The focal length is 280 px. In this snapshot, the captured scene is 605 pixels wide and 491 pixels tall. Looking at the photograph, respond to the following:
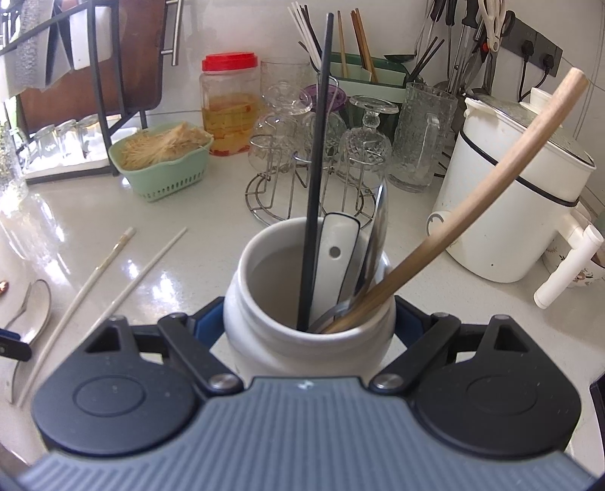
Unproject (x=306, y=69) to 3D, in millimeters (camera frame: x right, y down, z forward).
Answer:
(0, -250, 376)

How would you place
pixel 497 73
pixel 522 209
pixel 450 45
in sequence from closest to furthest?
pixel 522 209, pixel 450 45, pixel 497 73

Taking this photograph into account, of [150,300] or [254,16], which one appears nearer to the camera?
[150,300]

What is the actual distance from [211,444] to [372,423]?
0.031 m

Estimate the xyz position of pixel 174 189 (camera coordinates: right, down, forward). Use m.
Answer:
(-0.179, -0.057, 0.345)

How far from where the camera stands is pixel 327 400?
50 mm

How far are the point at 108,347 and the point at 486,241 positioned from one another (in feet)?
1.053

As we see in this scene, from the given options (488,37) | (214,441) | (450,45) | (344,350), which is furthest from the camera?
(450,45)

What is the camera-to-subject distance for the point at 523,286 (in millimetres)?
277

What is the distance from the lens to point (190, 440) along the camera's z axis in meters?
0.037

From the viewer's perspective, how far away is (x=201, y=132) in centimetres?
32.4

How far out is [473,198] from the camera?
74 millimetres

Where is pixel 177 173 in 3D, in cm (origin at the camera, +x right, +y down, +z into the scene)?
(-16.4, -7.5, 32.4)

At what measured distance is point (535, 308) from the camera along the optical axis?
0.819ft

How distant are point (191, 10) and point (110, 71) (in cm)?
17.8

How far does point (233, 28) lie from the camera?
0.387m

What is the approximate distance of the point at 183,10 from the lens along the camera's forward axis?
34.6 centimetres

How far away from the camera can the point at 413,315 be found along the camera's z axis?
102mm

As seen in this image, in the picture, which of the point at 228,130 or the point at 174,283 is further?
the point at 228,130

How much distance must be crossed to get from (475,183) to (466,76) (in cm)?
29.5

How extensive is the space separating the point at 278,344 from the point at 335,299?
38 millimetres

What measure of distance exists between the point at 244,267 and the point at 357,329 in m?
0.046

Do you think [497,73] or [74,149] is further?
[497,73]
